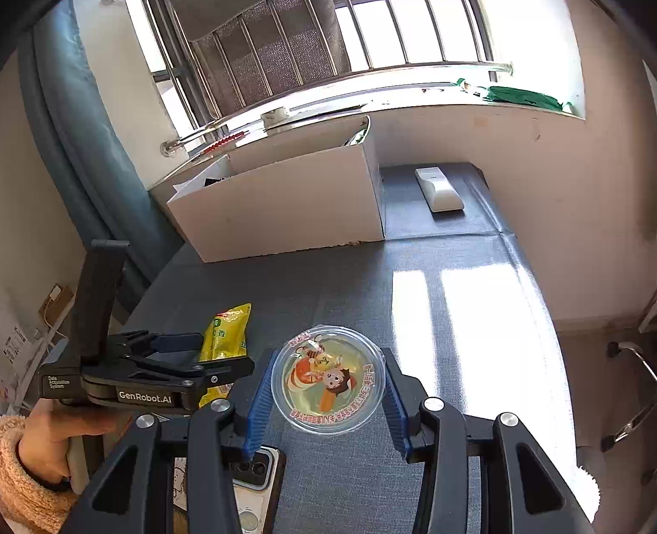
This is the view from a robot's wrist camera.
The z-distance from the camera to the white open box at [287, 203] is 29.0 centimetres.
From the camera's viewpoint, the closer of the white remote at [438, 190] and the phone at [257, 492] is the phone.
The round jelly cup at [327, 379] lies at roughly 9.9 centimetres from the camera.
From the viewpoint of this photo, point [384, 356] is 10.7 centimetres away.
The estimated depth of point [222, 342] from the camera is 20.6 centimetres.
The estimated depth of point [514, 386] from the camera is 13.8 centimetres.
